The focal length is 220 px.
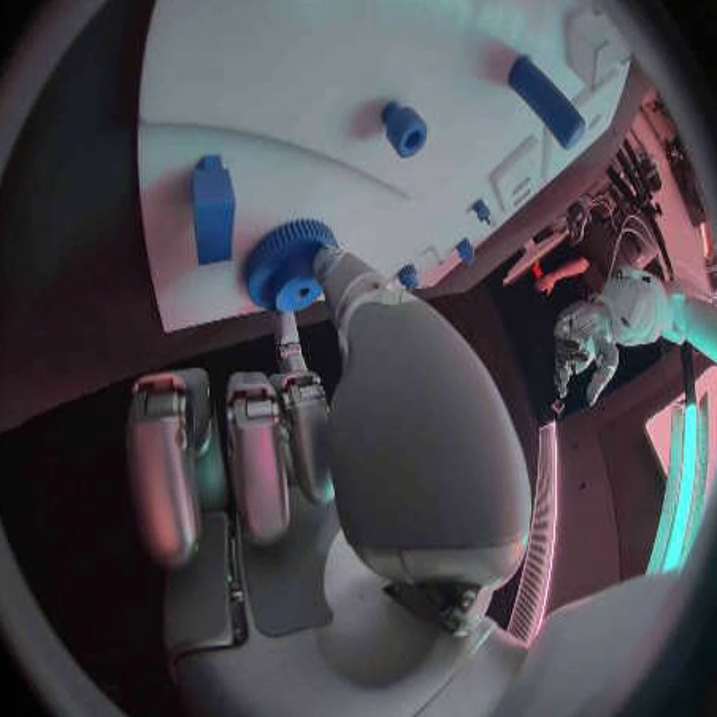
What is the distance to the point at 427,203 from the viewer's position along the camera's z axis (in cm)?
14.3

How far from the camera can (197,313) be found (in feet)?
0.371

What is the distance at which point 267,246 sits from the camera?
0.318 feet

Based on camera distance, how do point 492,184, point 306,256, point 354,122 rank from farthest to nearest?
point 492,184
point 306,256
point 354,122

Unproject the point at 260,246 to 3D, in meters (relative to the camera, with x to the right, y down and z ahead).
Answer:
(-0.051, -0.047, 0.098)

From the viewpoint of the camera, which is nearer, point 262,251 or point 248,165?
point 248,165

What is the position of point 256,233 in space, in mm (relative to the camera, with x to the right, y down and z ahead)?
(-51, -50, 93)

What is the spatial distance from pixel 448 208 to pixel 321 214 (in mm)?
124

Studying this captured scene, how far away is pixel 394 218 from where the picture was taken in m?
0.142

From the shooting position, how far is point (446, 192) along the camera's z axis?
14.1 cm

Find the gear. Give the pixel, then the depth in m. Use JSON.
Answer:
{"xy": [286, 267], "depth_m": 0.113}

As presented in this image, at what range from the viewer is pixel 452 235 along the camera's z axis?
0.717 feet

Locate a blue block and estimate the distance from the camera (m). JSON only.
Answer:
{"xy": [213, 210], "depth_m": 0.045}

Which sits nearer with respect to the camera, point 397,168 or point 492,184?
point 397,168

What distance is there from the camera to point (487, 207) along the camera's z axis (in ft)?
0.634

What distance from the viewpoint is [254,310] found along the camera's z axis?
14.9cm

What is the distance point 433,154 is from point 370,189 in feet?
0.127

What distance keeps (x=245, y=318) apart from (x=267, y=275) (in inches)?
2.54

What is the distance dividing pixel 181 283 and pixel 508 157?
24.8cm
